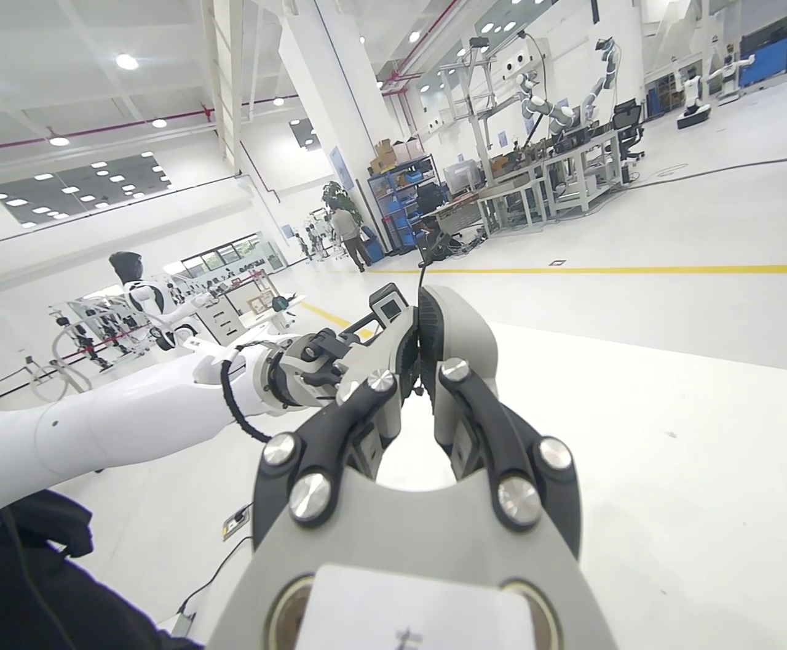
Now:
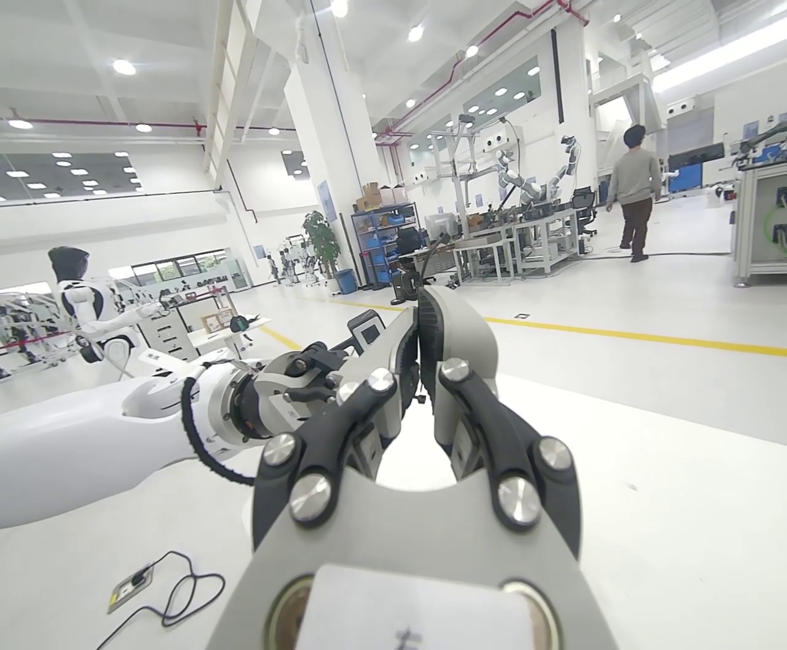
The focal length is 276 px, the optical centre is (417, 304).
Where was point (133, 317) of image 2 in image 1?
[190, 308]
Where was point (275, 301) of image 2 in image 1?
[310, 278]
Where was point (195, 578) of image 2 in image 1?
hidden
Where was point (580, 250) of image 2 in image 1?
[623, 179]
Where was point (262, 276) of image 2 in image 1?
[295, 254]
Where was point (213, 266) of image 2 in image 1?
[249, 251]
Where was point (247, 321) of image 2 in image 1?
[286, 300]
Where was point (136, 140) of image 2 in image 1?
[156, 137]
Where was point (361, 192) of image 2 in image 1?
[374, 153]
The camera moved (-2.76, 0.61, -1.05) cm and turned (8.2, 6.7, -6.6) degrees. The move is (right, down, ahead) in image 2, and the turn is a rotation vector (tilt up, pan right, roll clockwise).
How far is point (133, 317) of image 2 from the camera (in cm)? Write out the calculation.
In image 1: (190, 308)
Lens distortion: small
Without the rotation = (190, 308) rotated by (-8.2, -6.7, 6.6) degrees = (127, 319)
Shift in x = 127 - 133 = -6 px, too small to triangulate
Depth by eye: about 205.5 cm
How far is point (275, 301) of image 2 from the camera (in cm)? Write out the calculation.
In image 1: (310, 278)
Lens distortion: small
Without the rotation = (310, 278) rotated by (-8.2, -6.7, 6.6) degrees = (273, 303)
Shift in x = 273 - 275 = -2 px, too small to triangulate
Depth by eye: about 609.2 cm
